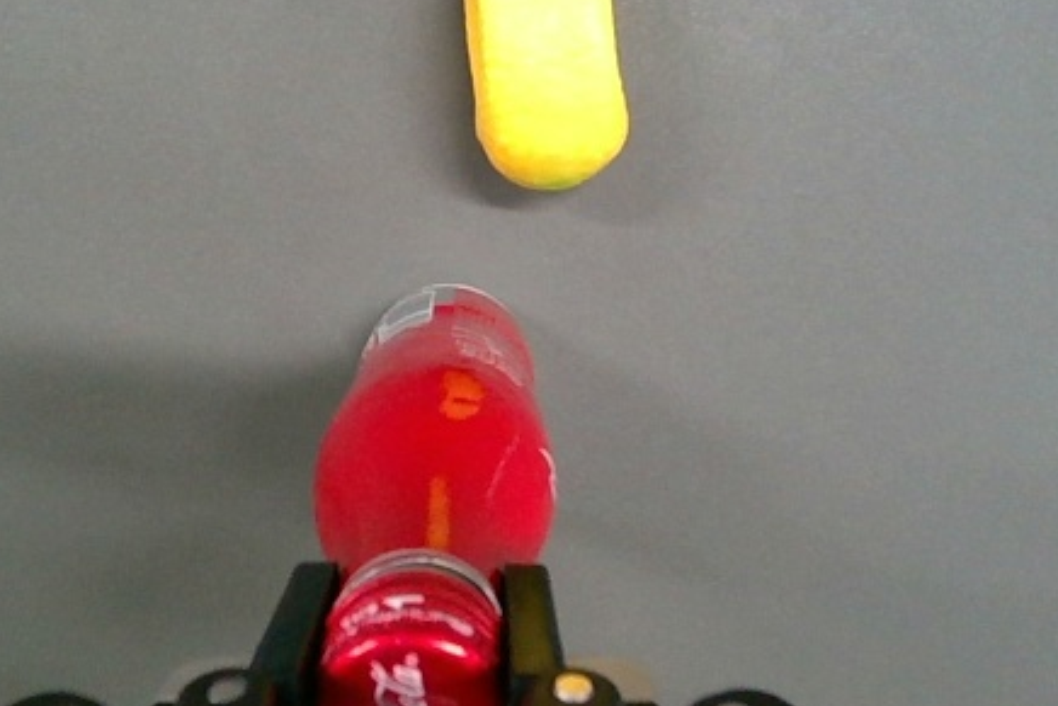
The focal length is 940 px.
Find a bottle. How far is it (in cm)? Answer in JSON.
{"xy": [433, 464], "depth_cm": 16.9}
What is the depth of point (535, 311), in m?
0.302
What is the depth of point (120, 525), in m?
0.312
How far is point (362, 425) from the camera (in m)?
0.182
